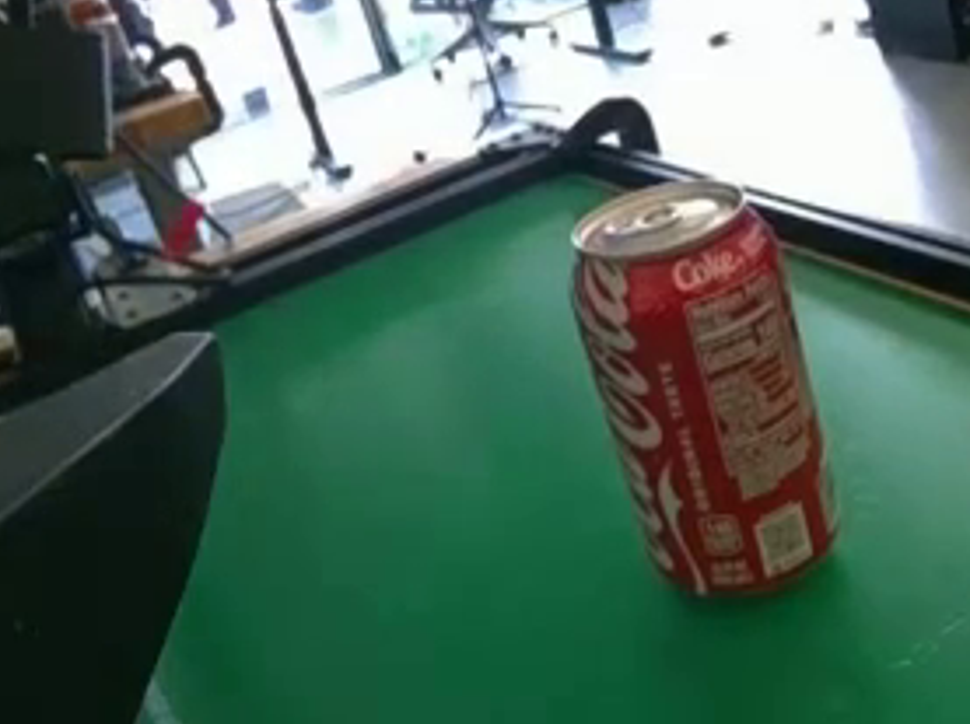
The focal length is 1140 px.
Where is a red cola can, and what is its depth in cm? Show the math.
Pixel: (709, 435)
Endpoints: (652, 186), (754, 593)
Span in the image = sqrt((754 - 652)^2 + (593 - 186)^2) = 420 px
Real span: about 12.7 cm
Depth = focal length * real span / span in the image = 1140 * 12.7 / 420 = 34.5 cm
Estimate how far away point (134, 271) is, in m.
0.73
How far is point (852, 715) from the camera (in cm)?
29.4
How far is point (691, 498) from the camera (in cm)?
33.5
